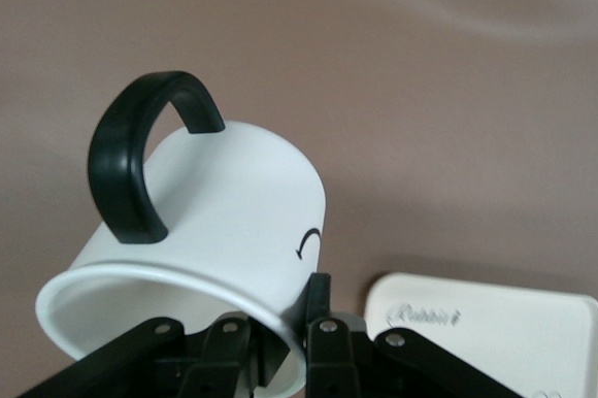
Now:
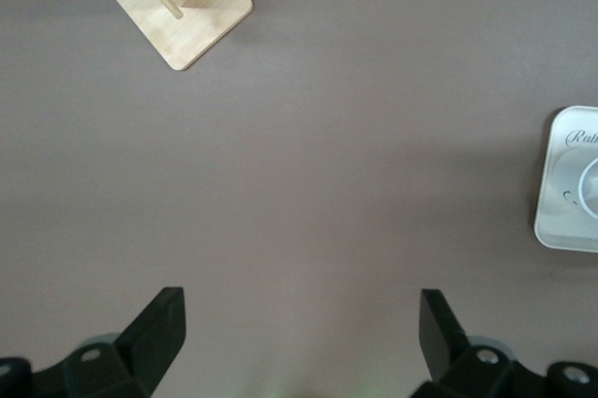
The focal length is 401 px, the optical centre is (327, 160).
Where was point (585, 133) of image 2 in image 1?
[411, 309]
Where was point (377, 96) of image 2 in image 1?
hidden
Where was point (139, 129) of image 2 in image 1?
out of view
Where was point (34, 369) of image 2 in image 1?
on the gripper
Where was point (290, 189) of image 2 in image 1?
out of view
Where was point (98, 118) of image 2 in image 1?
out of view
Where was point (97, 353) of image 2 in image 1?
on the gripper
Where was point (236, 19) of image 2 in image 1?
out of view
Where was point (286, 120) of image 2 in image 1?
out of view
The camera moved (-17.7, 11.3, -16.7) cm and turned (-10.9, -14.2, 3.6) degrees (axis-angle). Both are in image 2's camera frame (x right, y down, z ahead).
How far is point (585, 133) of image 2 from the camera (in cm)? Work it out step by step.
Match in image 1: (411, 309)
Lens distortion: small
Without the rotation = (411, 309) rotated by (10.9, 14.2, -3.6) degrees = (523, 227)
Disparity in y = 227 - 133 = 94 px
Pixels from centre = 227 - 160 = 67 px
Depth = (focal length * move down - pixels from centre * move ahead) / disparity = (401 * 11.3 - 67 * (-16.7)) / 94 = (4531.3 - (-1118.9)) / 94 = 5650.2 / 94 = 60.1 cm
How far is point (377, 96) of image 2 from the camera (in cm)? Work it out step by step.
Match in image 1: hidden, so can't triangulate
Estimated depth ≈ 61.2 cm
